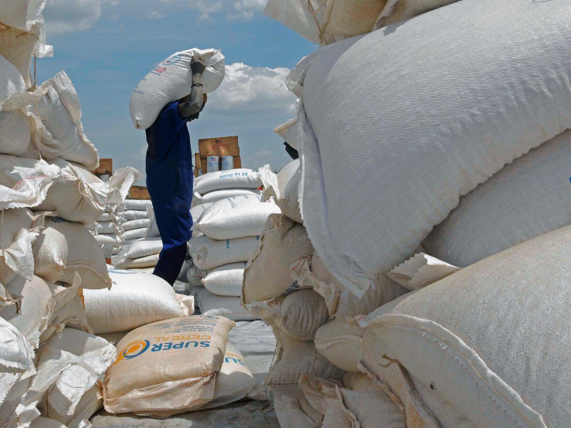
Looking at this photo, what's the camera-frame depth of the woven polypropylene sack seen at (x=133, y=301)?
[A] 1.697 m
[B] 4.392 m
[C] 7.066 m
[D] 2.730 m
B
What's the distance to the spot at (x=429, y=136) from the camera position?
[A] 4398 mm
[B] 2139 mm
B
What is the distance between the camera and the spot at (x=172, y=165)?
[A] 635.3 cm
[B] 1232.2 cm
A
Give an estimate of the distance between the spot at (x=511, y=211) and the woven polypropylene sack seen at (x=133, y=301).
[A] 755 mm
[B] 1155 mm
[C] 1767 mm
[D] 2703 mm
D
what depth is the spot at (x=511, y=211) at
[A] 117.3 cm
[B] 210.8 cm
B
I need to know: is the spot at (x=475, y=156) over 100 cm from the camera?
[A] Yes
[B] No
A
